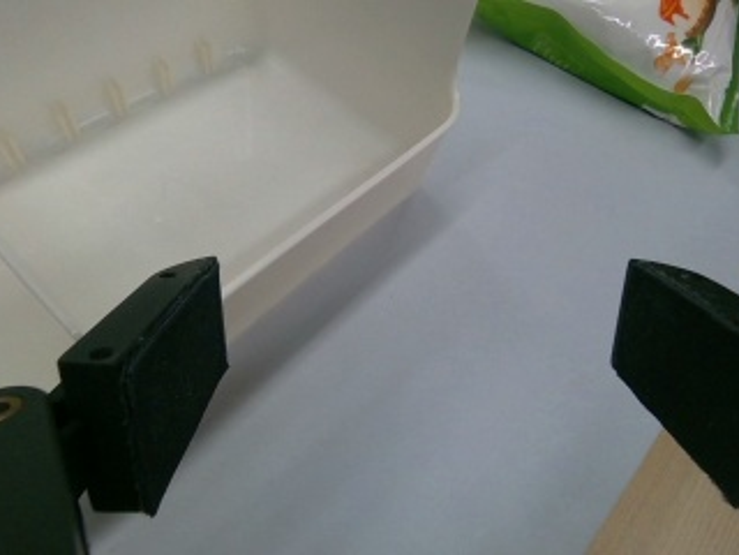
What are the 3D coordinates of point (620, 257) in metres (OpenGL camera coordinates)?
(0.121, 0.010, -0.241)

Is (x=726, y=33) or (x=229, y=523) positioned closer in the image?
(x=229, y=523)

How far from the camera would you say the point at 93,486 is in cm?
6.9

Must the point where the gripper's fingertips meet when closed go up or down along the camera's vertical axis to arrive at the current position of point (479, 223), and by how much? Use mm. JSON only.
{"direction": "up", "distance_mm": 33}

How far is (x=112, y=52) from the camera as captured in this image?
219 millimetres

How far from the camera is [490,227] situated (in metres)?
0.239

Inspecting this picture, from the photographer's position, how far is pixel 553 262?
0.767 ft

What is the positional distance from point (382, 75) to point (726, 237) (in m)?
0.196

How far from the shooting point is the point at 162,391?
0.073 meters

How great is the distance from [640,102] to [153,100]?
0.891 ft

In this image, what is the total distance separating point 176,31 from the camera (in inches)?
9.33

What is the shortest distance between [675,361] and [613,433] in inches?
5.11

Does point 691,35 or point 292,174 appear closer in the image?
point 292,174

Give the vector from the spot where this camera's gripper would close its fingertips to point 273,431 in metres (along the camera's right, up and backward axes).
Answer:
(-0.043, -0.047, -0.063)

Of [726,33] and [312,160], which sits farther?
[726,33]

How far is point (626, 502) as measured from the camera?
0.599ft

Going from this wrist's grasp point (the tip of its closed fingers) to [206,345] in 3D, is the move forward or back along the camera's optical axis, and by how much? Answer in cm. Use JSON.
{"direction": "back", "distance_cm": 2.4}

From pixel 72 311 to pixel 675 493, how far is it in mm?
236

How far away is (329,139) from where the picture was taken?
0.249 meters

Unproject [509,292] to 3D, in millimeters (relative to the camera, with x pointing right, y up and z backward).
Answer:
(62, -7, -222)

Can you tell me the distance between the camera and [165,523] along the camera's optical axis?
6.18 inches

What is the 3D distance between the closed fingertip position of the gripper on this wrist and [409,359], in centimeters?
8.9

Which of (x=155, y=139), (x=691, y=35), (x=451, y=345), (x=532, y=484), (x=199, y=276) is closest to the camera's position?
(x=199, y=276)

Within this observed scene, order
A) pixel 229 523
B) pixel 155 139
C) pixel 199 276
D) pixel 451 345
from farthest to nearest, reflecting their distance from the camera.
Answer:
pixel 155 139 → pixel 451 345 → pixel 229 523 → pixel 199 276

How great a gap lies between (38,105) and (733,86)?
1.167 ft

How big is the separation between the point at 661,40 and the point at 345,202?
0.234 metres

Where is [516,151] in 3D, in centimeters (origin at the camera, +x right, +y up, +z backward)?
(7.9, 6.8, -26.9)
